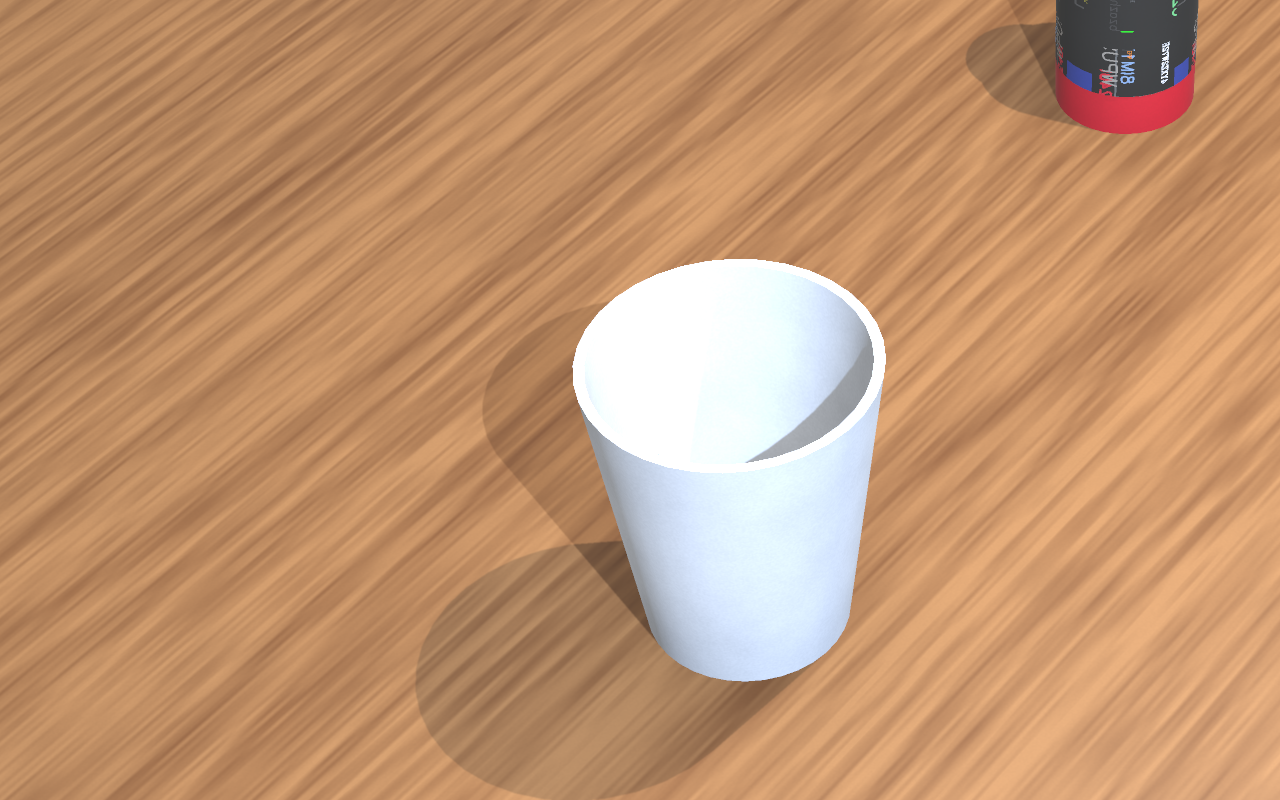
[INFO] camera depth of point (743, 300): 859 millimetres
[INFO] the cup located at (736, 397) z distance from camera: 878 millimetres
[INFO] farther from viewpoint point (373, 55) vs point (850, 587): point (373, 55)
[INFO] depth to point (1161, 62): 1006 millimetres
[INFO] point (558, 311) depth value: 984 millimetres
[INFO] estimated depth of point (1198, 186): 1003 millimetres
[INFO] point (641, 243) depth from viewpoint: 1004 millimetres
